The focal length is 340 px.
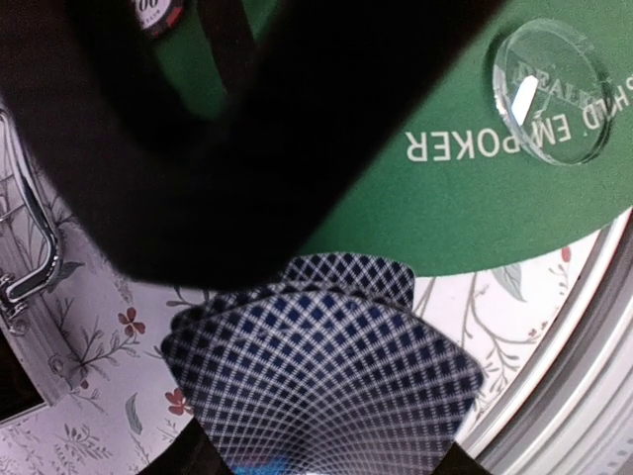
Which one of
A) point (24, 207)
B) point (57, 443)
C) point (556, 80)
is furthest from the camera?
point (57, 443)

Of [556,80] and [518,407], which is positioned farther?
[518,407]

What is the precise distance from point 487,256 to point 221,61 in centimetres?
11.3

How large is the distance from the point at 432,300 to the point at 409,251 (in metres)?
0.023

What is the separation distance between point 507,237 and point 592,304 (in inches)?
2.93

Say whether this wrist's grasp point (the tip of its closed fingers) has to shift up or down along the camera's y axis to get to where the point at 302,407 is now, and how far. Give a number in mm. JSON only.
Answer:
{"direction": "up", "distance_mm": 21}

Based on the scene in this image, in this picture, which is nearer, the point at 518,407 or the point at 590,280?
the point at 590,280

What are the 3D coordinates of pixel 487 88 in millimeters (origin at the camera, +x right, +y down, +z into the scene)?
(65, -55, 108)

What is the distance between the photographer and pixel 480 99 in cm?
10.9

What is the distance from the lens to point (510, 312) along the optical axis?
0.124m

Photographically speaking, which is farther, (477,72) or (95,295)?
(95,295)

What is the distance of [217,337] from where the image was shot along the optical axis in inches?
1.86

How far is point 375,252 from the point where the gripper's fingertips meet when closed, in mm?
57

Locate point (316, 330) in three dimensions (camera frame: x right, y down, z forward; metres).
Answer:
(0.000, 0.014, 0.049)

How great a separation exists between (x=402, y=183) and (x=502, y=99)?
0.053m

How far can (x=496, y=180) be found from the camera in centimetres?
11.4

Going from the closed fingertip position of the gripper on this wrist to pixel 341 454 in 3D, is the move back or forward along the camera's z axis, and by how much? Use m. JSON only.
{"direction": "back", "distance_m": 0.035}

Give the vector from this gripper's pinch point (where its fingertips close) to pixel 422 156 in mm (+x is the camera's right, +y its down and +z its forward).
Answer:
(39, -79, 21)

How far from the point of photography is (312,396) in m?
0.054

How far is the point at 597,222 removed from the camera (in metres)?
0.113

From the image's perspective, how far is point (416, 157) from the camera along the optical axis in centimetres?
11.5

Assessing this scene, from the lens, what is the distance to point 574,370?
130 millimetres

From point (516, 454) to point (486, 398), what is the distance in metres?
0.060

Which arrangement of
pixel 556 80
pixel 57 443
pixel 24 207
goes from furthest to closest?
1. pixel 57 443
2. pixel 24 207
3. pixel 556 80

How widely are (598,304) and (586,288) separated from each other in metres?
0.018

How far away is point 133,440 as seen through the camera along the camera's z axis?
0.150 m

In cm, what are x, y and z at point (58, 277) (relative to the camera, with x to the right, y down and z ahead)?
(-12.8, 2.2, 13.5)
